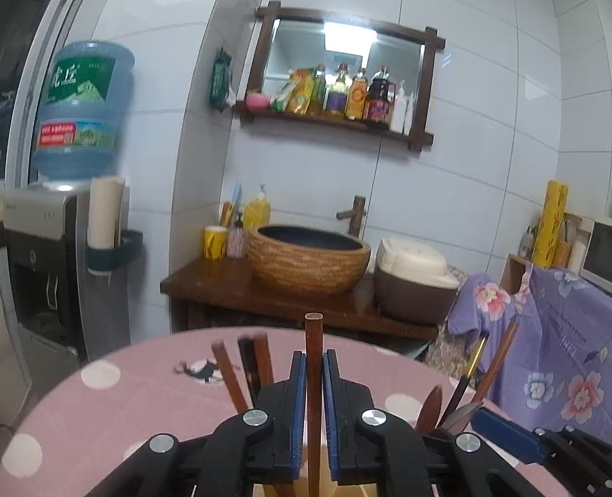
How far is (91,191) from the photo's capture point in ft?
1.900

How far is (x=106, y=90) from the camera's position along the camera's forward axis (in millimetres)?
584

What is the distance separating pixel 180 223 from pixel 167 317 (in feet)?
0.993

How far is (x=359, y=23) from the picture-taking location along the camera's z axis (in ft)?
3.161

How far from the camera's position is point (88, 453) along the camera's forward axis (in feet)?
0.744

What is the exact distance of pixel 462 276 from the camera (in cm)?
92.7

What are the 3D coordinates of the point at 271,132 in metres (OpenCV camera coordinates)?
(-0.138, -0.461, 1.131)

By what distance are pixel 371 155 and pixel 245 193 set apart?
516mm

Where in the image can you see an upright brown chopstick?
(314, 342)

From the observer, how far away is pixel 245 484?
0.050 meters

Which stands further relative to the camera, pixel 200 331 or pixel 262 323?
pixel 262 323

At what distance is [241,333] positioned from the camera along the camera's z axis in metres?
0.592

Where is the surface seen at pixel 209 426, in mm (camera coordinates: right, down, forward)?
(-129, 230, 334)

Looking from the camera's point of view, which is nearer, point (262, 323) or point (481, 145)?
point (262, 323)

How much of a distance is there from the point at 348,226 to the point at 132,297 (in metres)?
0.837

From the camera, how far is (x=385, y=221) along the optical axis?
1178 mm

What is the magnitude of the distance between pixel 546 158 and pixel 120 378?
1.691 meters

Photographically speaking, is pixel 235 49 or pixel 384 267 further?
pixel 235 49
